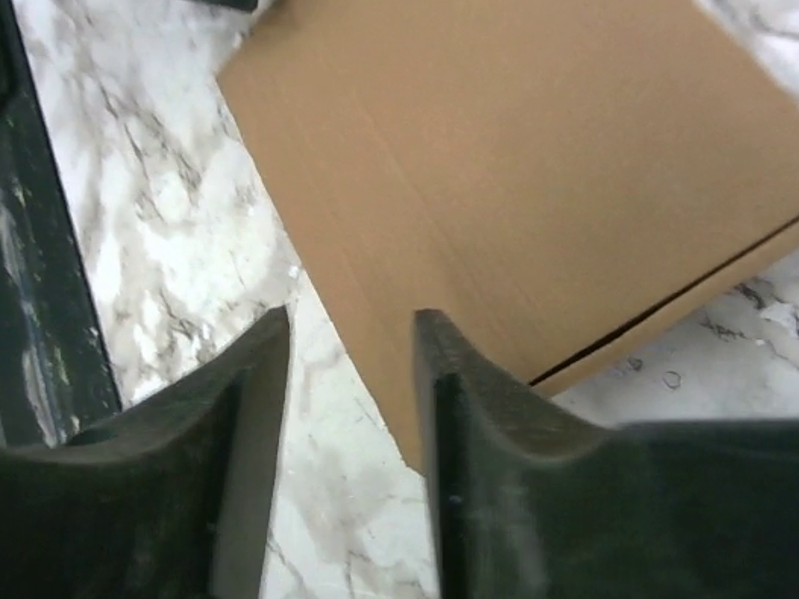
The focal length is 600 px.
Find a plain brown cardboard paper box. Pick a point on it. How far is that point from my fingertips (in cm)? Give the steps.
Where the fingertips would meet: at (351, 318), depth ~ 14.9 cm
Plain brown cardboard paper box: at (502, 132), depth ~ 19.9 cm
Forward = object depth - fingertip depth = 19.9 - 14.9 = 5.0 cm
Right of the fingertips ~ 4.8 cm
Down from the fingertips ~ -5.6 cm
Total distance = sqrt(forward**2 + right**2 + down**2) = sqrt(5.0**2 + 4.8**2 + (-5.6)**2) = 8.9 cm
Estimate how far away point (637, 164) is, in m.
0.175
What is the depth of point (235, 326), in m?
0.304
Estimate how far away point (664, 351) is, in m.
0.195
